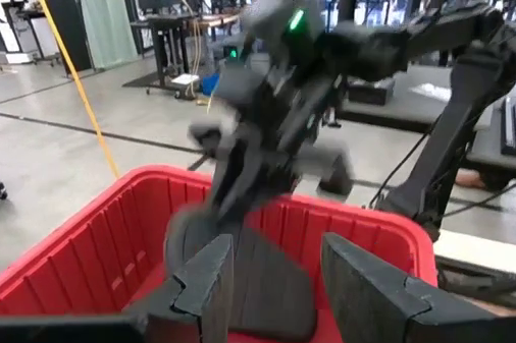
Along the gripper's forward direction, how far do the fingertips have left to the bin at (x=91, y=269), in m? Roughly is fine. The bin at (x=91, y=269): 0.29m.
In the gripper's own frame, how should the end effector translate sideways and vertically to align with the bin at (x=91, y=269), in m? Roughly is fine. You'd move 0.22m to the left and 0.20m down.
